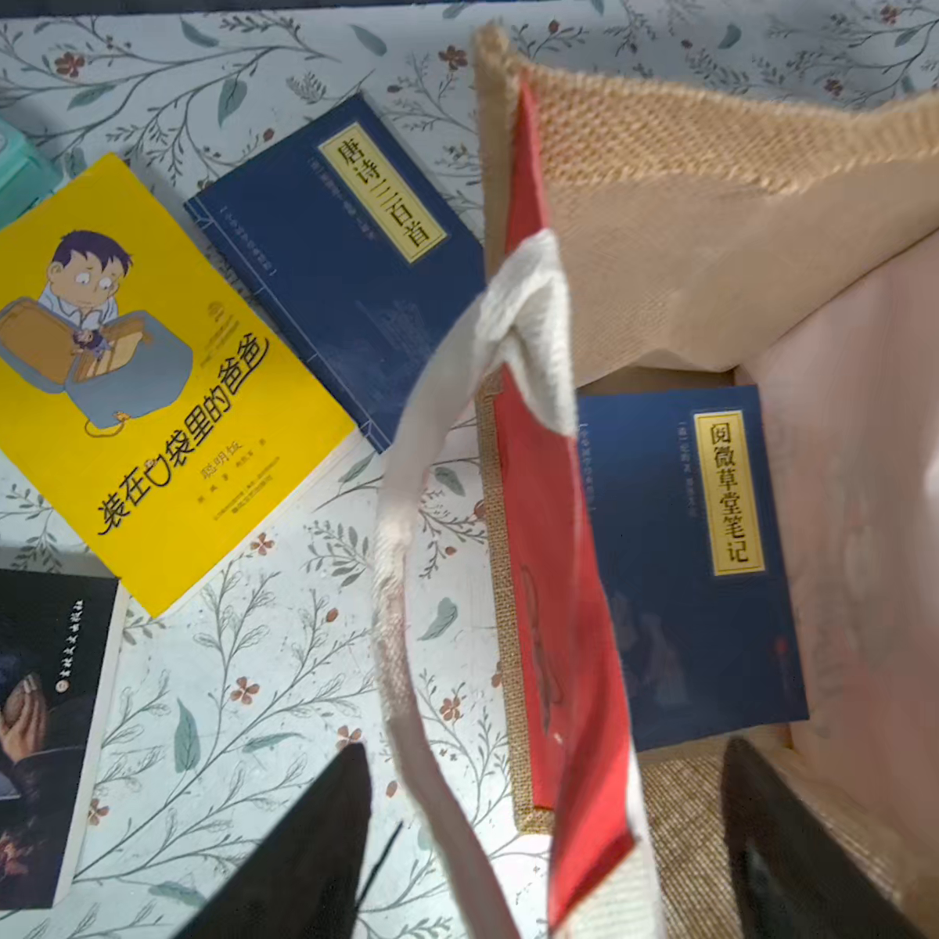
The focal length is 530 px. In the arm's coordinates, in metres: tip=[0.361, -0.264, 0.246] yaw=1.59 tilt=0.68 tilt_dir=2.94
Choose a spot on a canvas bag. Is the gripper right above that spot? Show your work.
Canvas bag: at (644, 161)
Going straight down, the gripper lands at: (475, 635)
Offset right in the picture ≈ 0.027 m
Offset up in the picture ≈ 0.124 m
Picture right, in the arm's axes = (cos(yaw), sin(yaw)) = (cos(1.59), sin(1.59)) = (-0.019, 1.000)
Picture up, in the arm's axes = (-sin(yaw), cos(yaw)) = (-1.000, -0.019)
Move = offset right * picture right + offset up * picture up = 0.027 * (-0.019, 1.000) + 0.124 * (-1.000, -0.019) = (-0.125, 0.025) m
Goal = tip + move = (0.361, -0.264) + (-0.125, 0.025) = (0.236, -0.239) m
Distance to move = sqrt((-0.125)^2 + 0.025^2) = 0.127 m
Lined up (within 0.02 m)? 0.127 >= 0.02, so no
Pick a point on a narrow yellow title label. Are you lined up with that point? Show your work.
Narrow yellow title label: at (722, 428)
Going straight down, the gripper lands at: (475, 635)
Offset right in the picture ≈ 0.138 m
Offset up in the picture ≈ 0.110 m
Picture right, in the arm's axes = (cos(yaw), sin(yaw)) = (cos(1.59), sin(1.59)) = (-0.019, 1.000)
Picture up, in the arm's axes = (-sin(yaw), cos(yaw)) = (-1.000, -0.019)
Move = offset right * picture right + offset up * picture up = 0.138 * (-0.019, 1.000) + 0.110 * (-1.000, -0.019) = (-0.113, 0.136) m
Goal = tip + move = (0.361, -0.264) + (-0.113, 0.136) = (0.248, -0.128) m
Distance to move = sqrt((-0.113)^2 + 0.136^2) = 0.177 m
Lined up (within 0.02 m)? 0.177 >= 0.02, so no
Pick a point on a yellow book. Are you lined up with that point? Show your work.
Yellow book: at (163, 419)
Going straight down, the gripper lands at: (475, 635)
Offset right in the picture ≈ -0.175 m
Offset up in the picture ≈ 0.114 m
Picture right, in the arm's axes = (cos(yaw), sin(yaw)) = (cos(1.59), sin(1.59)) = (-0.019, 1.000)
Picture up, in the arm's axes = (-sin(yaw), cos(yaw)) = (-1.000, -0.019)
Move = offset right * picture right + offset up * picture up = -0.175 * (-0.019, 1.000) + 0.114 * (-1.000, -0.019) = (-0.111, -0.177) m
Goal = tip + move = (0.361, -0.264) + (-0.111, -0.177) = (0.250, -0.441) m
Distance to move = sqrt((-0.111)^2 + (-0.177)^2) = 0.209 m
Lined up (within 0.02 m)? 0.209 >= 0.02, so no
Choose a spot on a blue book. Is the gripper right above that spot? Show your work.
Blue book: at (357, 259)
Going straight down, the gripper lands at: (475, 635)
Offset right in the picture ≈ -0.078 m
Offset up in the picture ≈ 0.216 m
Picture right, in the arm's axes = (cos(yaw), sin(yaw)) = (cos(1.59), sin(1.59)) = (-0.019, 1.000)
Picture up, in the arm's axes = (-sin(yaw), cos(yaw)) = (-1.000, -0.019)
Move = offset right * picture right + offset up * picture up = -0.078 * (-0.019, 1.000) + 0.216 * (-1.000, -0.019) = (-0.215, -0.082) m
Goal = tip + move = (0.361, -0.264) + (-0.215, -0.082) = (0.146, -0.346) m
Distance to move = sqrt((-0.215)^2 + (-0.082)^2) = 0.230 m
Lined up (within 0.02 m)? 0.230 >= 0.02, so no
